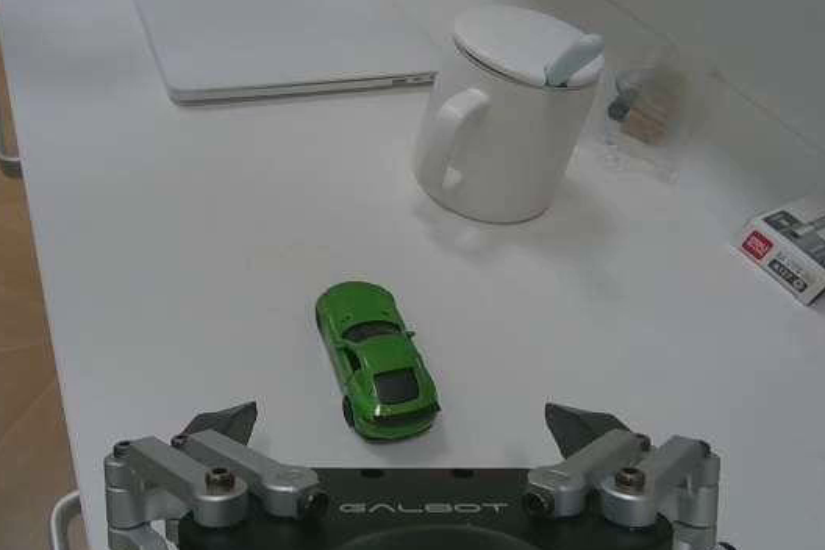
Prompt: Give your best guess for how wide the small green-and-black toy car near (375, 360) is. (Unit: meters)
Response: 0.038 meters

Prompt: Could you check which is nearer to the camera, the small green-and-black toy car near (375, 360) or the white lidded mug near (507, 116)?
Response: the small green-and-black toy car

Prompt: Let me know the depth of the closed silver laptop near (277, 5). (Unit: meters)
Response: 0.485 meters

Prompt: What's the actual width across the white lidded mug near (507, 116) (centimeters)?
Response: 8.6 centimeters

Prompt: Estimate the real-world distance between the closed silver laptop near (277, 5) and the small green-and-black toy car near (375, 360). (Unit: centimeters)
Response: 34.9 centimeters

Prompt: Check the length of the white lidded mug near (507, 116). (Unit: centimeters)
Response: 12.4 centimeters

